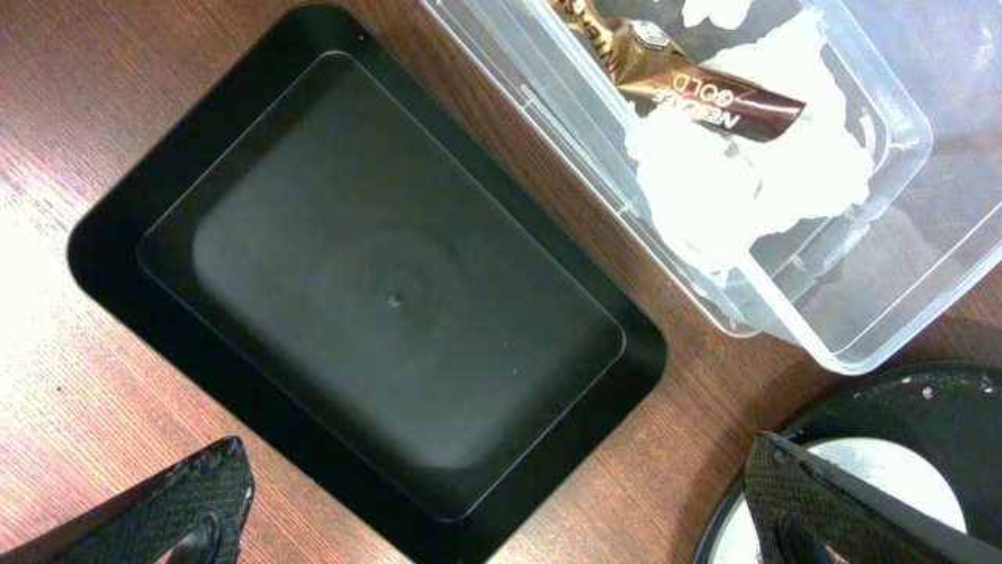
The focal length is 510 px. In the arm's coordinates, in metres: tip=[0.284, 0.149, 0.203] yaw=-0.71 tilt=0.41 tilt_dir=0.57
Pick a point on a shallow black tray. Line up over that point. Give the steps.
Shallow black tray: pixel (318, 248)
Going straight down, the gripper lands at: (456, 316)
Error right in the picture ≈ -0.080 m
Error up in the picture ≈ 0.039 m
Picture right, in the arm's axes = (cos(yaw), sin(yaw)) = (cos(-0.71), sin(-0.71)) = (0.758, -0.652)
Picture up, in the arm's axes = (-sin(yaw), cos(yaw)) = (0.652, 0.758)
Move = error right · picture right + error up · picture up = -0.080 · (0.758, -0.652) + 0.039 · (0.652, 0.758) = (-0.035, 0.082) m
Goal = tip + move = (0.284, 0.149) + (-0.035, 0.082) = (0.249, 0.231) m
Length of the move = √((-0.035)² + 0.082²) = 0.089 m
Lined up before moving (within 0.02 m)? 0.089 ≥ 0.02, so no
